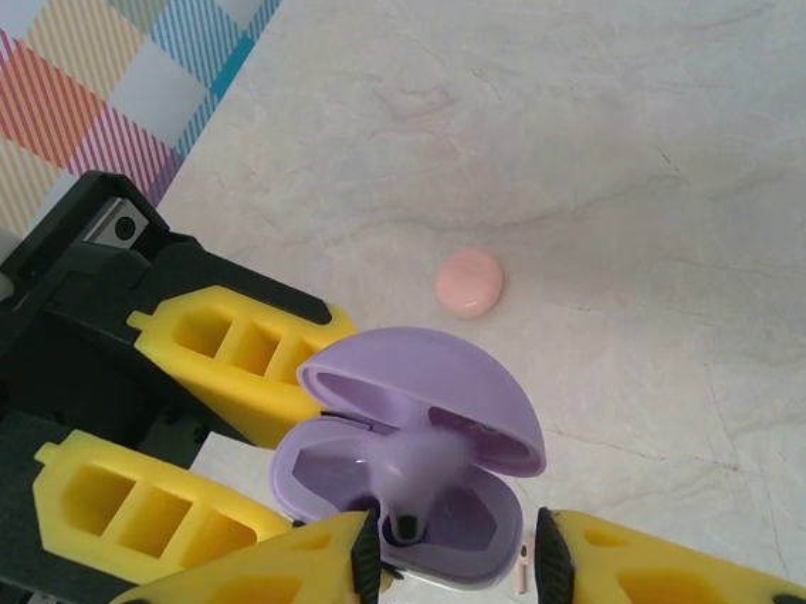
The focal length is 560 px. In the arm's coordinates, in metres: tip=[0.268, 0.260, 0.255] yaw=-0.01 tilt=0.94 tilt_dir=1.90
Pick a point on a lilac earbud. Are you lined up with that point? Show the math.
Lilac earbud: at (417, 462)
Spot straight below the gripper: (471, 541)
Offset right in the image ≈ -0.007 m
Offset up in the image ≈ 0.013 m
Image right, in the arm's axes = (cos(yaw), sin(yaw)) = (cos(-0.01), sin(-0.01)) = (1.000, -0.010)
Image up, in the arm's axes = (-sin(yaw), cos(yaw)) = (0.010, 1.000)
Move = offset right * image right + offset up * image up = -0.007 * (1.000, -0.010) + 0.013 * (0.010, 1.000) = (-0.007, 0.013) m
New position = tip + move = (0.268, 0.260) + (-0.007, 0.013) = (0.261, 0.273) m
Length of the move = sqrt((-0.007)^2 + 0.013^2) = 0.015 m
Lined up (within 0.02 m)? 0.015 < 0.02, so yes
